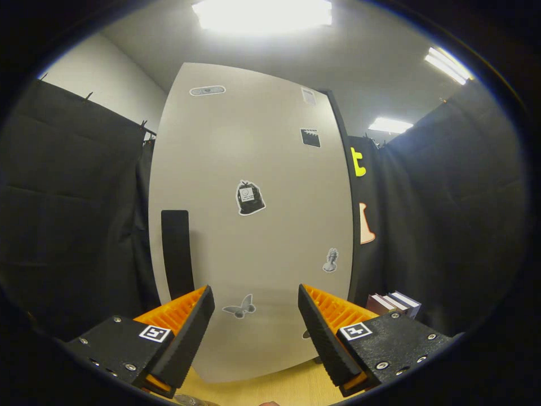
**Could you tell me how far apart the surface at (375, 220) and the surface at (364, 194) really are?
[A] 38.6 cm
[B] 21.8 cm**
[B] 21.8 cm

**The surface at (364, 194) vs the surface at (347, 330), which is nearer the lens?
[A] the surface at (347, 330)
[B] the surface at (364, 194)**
[A] the surface at (347, 330)

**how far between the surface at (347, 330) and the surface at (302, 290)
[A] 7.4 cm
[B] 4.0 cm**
[A] 7.4 cm

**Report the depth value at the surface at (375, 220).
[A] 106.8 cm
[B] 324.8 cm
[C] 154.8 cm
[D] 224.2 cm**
[A] 106.8 cm

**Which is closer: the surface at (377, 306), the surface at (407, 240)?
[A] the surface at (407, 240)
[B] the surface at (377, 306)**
[B] the surface at (377, 306)

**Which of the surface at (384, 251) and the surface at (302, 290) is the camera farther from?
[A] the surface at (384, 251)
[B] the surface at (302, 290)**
[A] the surface at (384, 251)

